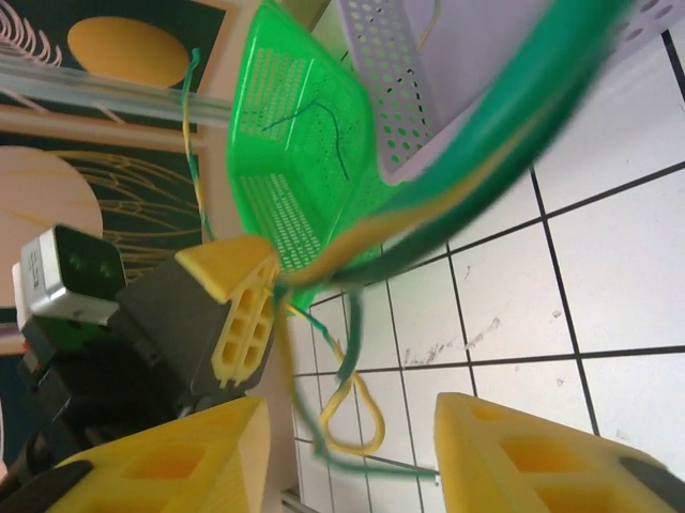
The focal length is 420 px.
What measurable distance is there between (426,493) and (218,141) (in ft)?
2.353

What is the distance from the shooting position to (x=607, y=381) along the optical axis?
27.0 centimetres

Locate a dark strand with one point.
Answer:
(337, 140)

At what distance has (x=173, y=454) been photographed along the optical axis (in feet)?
0.236

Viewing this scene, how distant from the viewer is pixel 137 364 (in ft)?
0.581

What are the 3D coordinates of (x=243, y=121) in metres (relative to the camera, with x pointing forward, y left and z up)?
(0.652, 0.153, 0.216)

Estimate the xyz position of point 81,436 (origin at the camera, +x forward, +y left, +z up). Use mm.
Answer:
(145, 90, -61)

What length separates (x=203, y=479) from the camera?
0.060 metres

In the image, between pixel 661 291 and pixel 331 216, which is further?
pixel 331 216

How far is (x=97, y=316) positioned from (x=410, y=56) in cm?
35.9

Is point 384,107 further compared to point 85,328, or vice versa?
point 384,107

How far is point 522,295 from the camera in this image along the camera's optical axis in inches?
12.77

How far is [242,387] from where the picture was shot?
0.190m

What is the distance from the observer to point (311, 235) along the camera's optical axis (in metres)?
0.584

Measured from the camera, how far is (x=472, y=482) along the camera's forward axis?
0.068m

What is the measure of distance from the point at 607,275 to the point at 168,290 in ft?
0.856

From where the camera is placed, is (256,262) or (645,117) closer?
(256,262)
